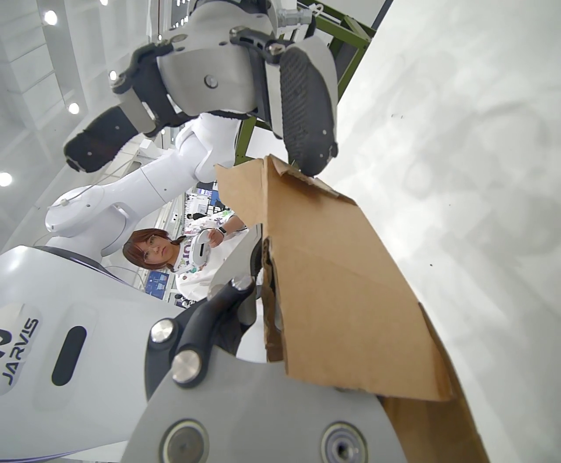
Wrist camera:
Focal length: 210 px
Let me know whether pixel (79, 191) is farther from the camera than 58 cm. -> nope
Let me check the distance from pixel (363, 128) to pixel (465, 228). -> Estimated: 26.0 cm.
Find the distance between pixel (381, 211) and the camera. -> That's 31.8 cm.
distance from camera to pixel (465, 228)? -> I'd estimate 20.0 cm.
